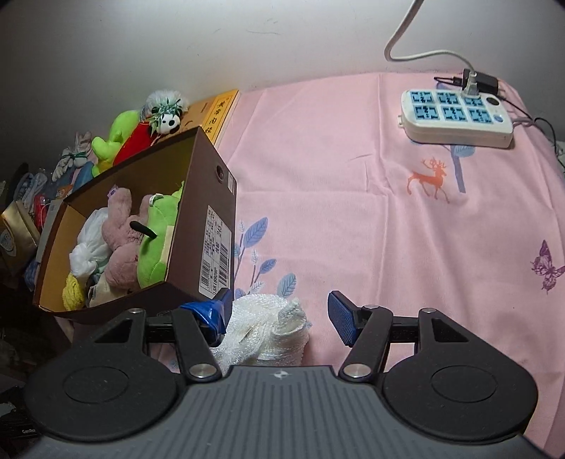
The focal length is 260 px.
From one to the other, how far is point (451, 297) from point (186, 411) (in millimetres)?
240

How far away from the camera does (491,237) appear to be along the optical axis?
0.22m

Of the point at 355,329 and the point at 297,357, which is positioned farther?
the point at 297,357

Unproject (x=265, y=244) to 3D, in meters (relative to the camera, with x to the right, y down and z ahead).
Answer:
(-0.019, 0.017, 0.316)

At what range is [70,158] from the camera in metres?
0.70

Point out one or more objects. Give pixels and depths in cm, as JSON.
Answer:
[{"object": "white knitted cloth", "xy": [265, 328], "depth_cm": 20.3}, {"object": "power strip", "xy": [456, 117], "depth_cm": 27.5}]

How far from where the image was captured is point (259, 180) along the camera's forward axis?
37.1 cm

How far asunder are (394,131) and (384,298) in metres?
0.24

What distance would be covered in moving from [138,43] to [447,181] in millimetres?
638

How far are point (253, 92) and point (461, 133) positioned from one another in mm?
415

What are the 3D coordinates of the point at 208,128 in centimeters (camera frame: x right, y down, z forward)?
(-14.1, -19.5, 47.0)

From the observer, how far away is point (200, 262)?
24.2 cm

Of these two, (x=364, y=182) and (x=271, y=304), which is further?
(x=364, y=182)

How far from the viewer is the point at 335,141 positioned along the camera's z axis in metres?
0.36

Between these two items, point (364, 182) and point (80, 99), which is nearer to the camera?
point (364, 182)

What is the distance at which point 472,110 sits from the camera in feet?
0.89

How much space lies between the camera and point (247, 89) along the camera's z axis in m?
0.51

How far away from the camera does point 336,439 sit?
3.6 cm
